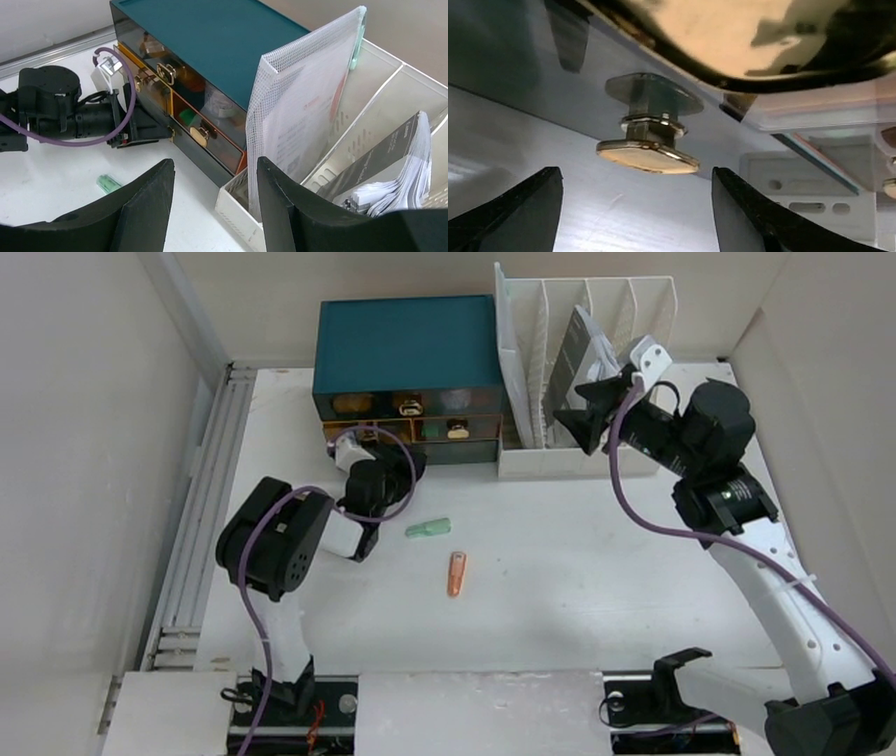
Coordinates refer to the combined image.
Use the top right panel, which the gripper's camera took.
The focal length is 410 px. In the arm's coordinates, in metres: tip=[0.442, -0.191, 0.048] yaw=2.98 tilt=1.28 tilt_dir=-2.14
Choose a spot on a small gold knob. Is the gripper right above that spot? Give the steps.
Small gold knob: at (647, 149)
Spot straight below the gripper: (633, 174)
Offset right in the image ≈ -0.011 m, ignoring height (the point only appears right of the landing spot because of the viewpoint)
Offset up in the image ≈ 0.007 m
Image right, in the arm's axes = (cos(yaw), sin(yaw)) = (cos(2.98), sin(2.98)) = (-0.987, 0.161)
Image up, in the arm's axes = (-sin(yaw), cos(yaw)) = (-0.161, -0.987)
Move = offset right × image right + offset up × image up = -0.011 × (-0.987, 0.161) + 0.007 × (-0.161, -0.987) = (0.010, -0.009) m
Goal = tip + move = (0.442, -0.191) + (0.010, -0.009) = (0.452, -0.200) m
Distance to move = √(0.010² + (-0.009)²) = 0.013 m
Lined up (within 0.02 m)? 0.013 < 0.02, so yes
